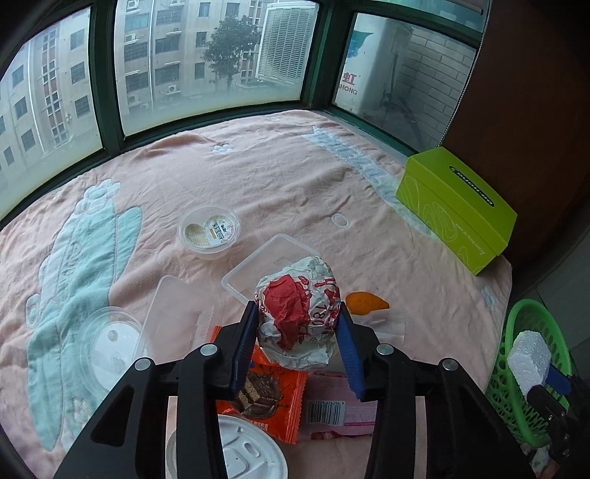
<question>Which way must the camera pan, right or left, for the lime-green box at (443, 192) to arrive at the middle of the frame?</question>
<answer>right</answer>
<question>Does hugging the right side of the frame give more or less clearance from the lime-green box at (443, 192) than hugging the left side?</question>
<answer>less</answer>
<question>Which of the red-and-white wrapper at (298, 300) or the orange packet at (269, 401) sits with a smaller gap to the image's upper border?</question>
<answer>the red-and-white wrapper</answer>
